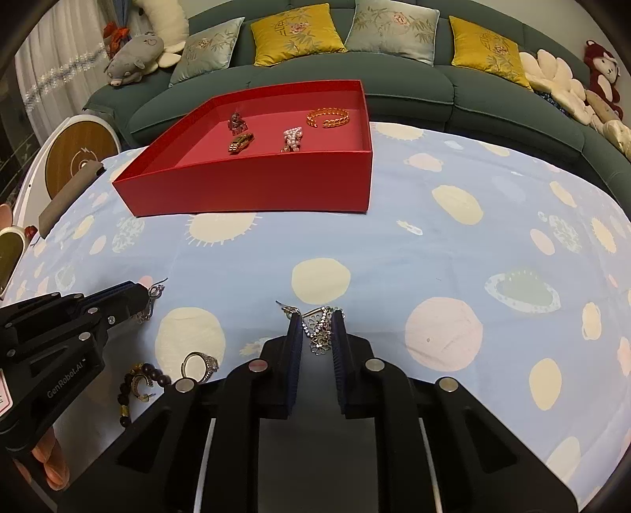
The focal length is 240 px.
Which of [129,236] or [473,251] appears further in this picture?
[129,236]

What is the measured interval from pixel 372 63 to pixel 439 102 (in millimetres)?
270

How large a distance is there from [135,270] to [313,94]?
31.7 centimetres

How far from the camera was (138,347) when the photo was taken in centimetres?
12.2

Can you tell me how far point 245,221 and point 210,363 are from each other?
4.23 inches

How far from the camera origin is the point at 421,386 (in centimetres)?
7.1

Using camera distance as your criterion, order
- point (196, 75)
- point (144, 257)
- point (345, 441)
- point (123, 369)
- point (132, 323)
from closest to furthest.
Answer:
point (345, 441) < point (123, 369) < point (132, 323) < point (144, 257) < point (196, 75)

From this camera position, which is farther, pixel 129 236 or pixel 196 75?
pixel 196 75

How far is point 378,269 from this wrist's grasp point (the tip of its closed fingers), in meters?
0.048

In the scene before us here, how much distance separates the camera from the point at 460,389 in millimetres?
60

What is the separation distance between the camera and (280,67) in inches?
27.64

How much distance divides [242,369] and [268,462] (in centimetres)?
5.9

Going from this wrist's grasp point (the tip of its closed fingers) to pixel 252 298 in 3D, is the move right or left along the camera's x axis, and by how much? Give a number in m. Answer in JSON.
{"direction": "left", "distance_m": 0.038}

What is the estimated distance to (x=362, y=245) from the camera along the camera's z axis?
15.6 cm

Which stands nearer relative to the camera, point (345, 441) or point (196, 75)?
point (345, 441)

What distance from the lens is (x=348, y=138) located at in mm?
248

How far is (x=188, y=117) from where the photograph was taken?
0.262 m

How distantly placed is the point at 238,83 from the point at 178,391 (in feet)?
3.123

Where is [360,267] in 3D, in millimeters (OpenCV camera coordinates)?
(27, 7, 146)

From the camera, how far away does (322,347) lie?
118 mm

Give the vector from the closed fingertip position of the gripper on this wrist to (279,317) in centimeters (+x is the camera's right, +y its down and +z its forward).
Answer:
(-2.1, -0.3, 0.2)

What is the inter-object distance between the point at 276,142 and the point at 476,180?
0.724 feet

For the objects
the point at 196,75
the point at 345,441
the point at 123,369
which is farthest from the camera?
the point at 196,75

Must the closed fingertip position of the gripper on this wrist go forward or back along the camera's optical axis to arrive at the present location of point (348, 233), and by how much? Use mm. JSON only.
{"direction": "forward", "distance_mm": 34}

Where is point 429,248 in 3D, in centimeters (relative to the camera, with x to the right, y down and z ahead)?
(7.6, -0.5, 14.9)

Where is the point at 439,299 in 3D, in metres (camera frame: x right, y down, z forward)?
(0.072, 0.025, 0.127)

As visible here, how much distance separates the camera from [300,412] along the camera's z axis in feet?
0.323
